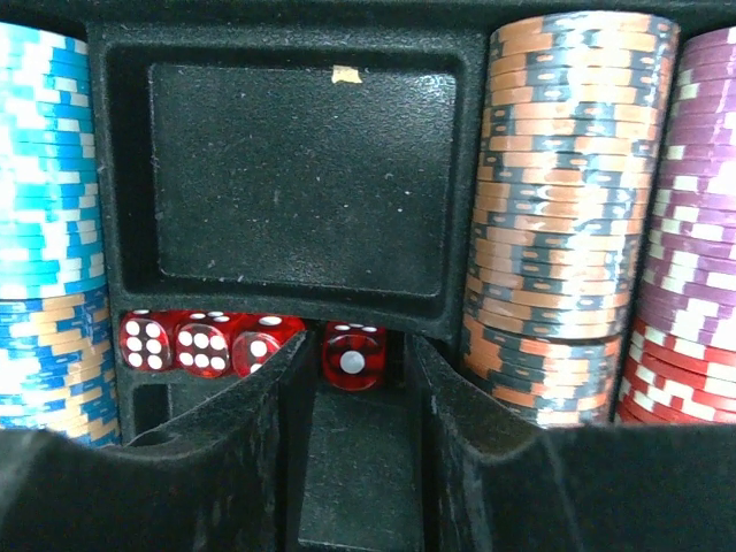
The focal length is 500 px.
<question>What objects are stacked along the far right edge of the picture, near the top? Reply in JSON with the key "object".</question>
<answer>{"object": "purple and white poker chips"}</answer>
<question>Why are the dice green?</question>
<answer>They aren't green; they're red.</answer>
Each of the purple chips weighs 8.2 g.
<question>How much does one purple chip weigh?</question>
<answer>One purple chip weighs 8.2 g.</answer>
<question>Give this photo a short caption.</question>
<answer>Gripper over a poker set</answer>
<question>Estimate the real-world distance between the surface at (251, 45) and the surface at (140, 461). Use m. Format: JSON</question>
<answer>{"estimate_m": 0.111}</answer>
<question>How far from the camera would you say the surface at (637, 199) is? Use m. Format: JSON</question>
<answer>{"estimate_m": 0.106}</answer>
